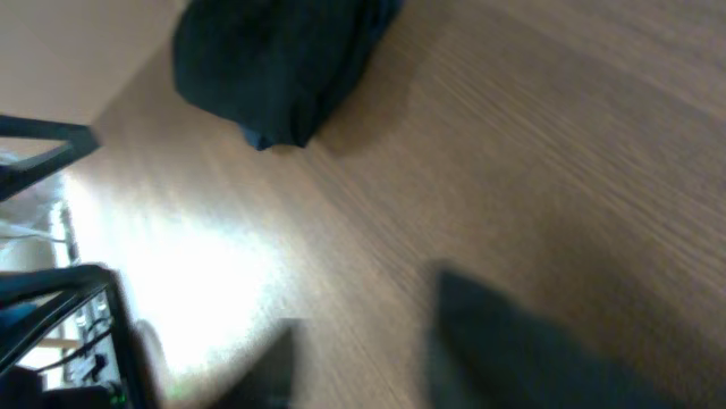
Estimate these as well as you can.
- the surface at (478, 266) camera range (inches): 12.6
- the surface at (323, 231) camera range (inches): 15.8
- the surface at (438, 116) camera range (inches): 15.4
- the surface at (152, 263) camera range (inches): 19.7
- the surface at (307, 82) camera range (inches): 15.3
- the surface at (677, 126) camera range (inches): 11.5
